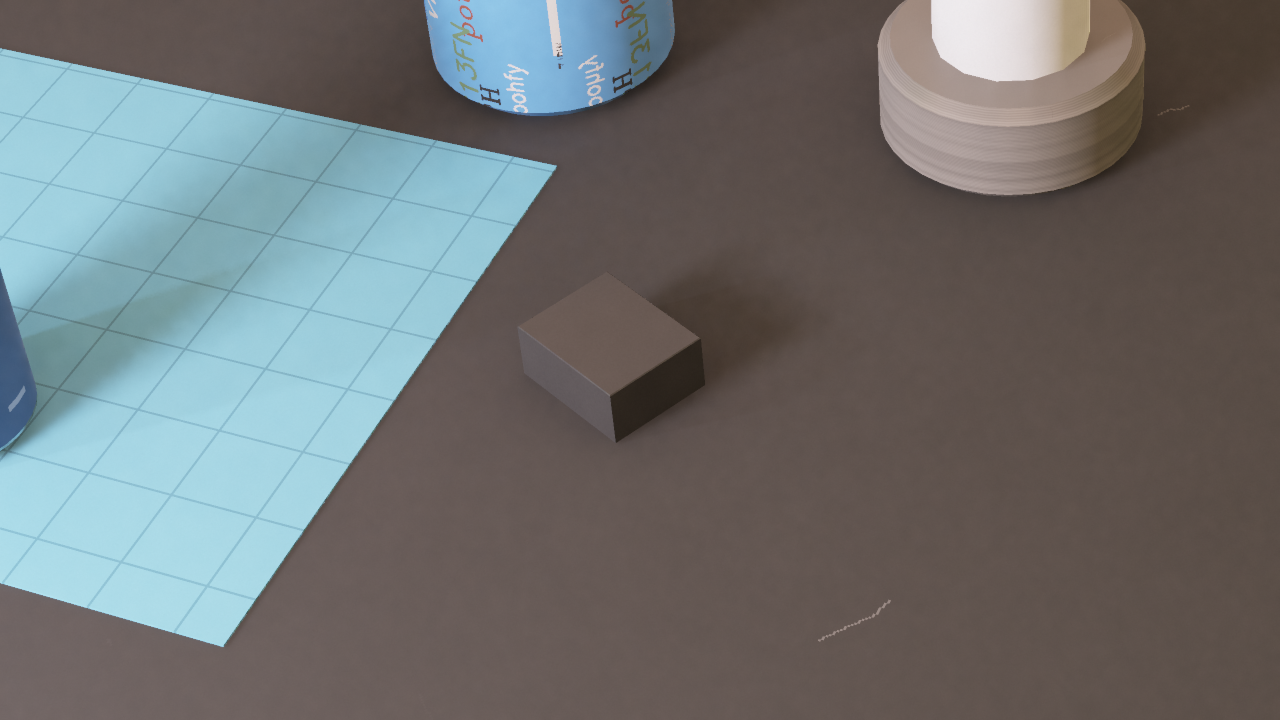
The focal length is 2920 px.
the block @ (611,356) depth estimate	0.850m
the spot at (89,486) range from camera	0.855m
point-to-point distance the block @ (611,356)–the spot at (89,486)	0.158m
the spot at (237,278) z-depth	0.920m
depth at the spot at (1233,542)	0.802m
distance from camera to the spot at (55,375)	0.893m
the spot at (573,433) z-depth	0.856m
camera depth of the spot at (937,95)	0.903m
